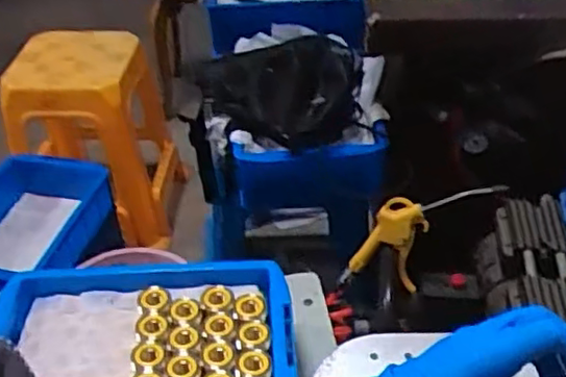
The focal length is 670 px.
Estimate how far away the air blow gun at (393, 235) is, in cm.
91.0
